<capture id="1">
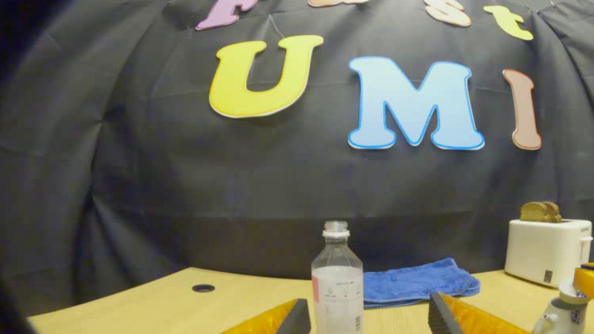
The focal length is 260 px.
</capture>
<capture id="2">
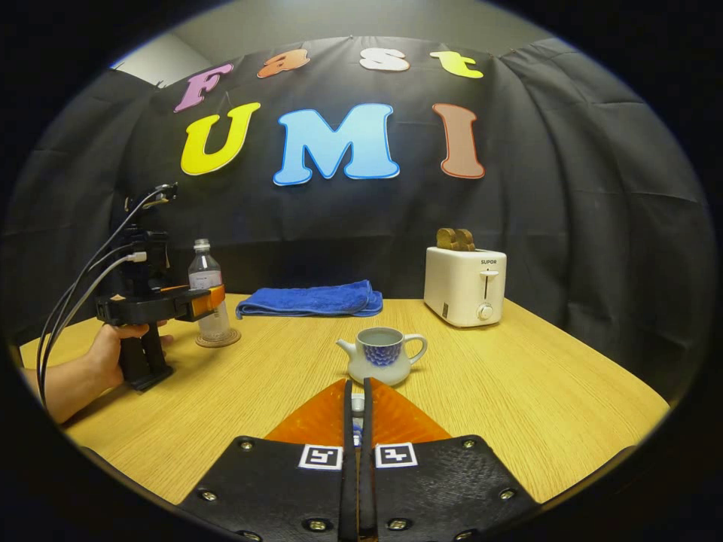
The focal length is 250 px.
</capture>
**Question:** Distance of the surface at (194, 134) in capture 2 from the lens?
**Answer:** ~22.2in

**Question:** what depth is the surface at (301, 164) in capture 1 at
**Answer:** ~15.8in

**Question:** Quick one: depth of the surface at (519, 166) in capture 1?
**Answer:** ~12.3in

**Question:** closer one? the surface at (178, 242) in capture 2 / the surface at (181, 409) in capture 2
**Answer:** the surface at (181, 409) in capture 2

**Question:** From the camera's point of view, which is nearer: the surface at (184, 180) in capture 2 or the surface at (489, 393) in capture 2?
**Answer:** the surface at (489, 393) in capture 2

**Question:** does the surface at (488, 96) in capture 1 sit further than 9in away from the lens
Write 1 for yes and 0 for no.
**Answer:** 1

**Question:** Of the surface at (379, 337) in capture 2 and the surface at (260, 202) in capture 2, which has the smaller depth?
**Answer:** the surface at (379, 337) in capture 2

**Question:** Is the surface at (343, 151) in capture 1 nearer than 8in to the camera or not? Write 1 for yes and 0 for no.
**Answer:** 0

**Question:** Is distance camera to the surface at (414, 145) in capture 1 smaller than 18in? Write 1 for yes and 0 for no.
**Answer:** 1

